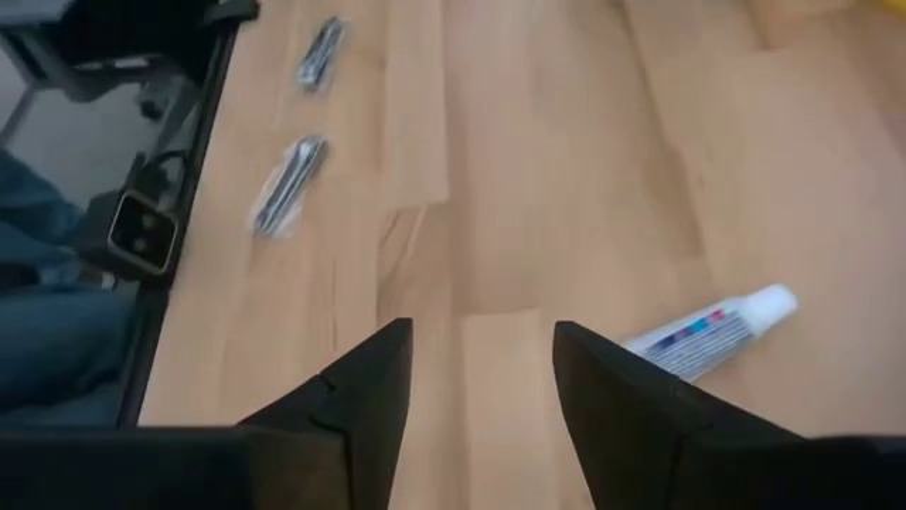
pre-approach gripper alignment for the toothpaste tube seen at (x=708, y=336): 0.11 metres to the right, 0.05 metres down
